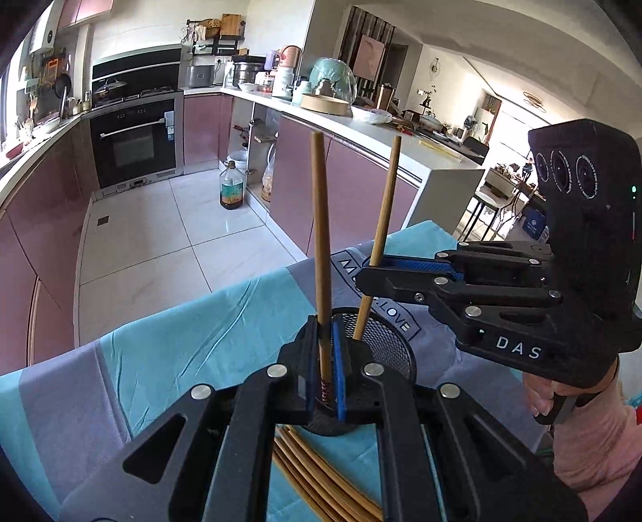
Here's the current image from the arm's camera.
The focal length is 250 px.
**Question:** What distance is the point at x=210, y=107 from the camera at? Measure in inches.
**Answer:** 64.2 inches from the camera.

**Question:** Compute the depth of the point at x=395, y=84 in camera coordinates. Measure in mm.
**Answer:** It's about 3290 millimeters away.

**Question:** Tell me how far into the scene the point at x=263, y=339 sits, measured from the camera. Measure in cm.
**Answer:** 26.3 centimeters or so.

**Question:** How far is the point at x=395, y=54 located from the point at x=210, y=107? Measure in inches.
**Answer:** About 126.8 inches.

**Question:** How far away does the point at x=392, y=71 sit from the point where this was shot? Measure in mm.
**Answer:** About 3095 millimeters from the camera.

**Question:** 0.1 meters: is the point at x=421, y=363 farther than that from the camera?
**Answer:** Yes

